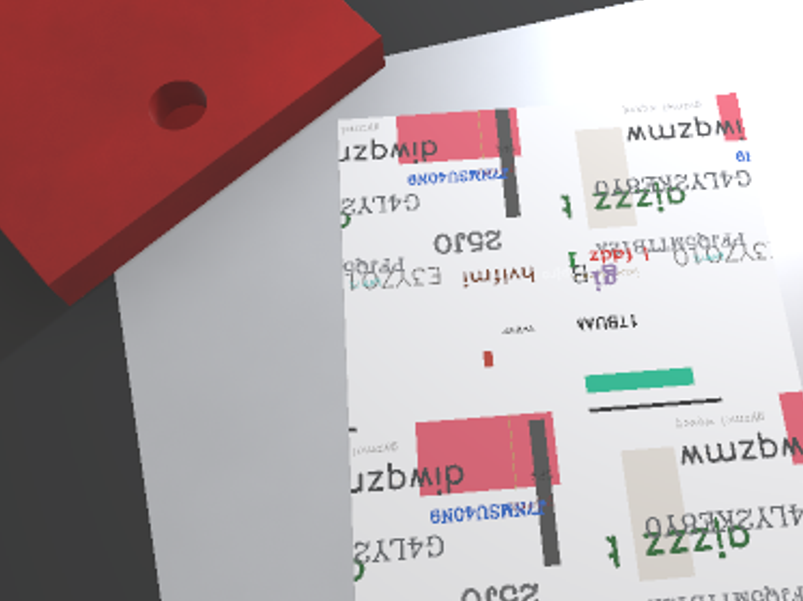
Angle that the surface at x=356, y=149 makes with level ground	0°
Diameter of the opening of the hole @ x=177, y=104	2.9cm
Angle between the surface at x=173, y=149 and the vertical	90°
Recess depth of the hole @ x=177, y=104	2.1cm
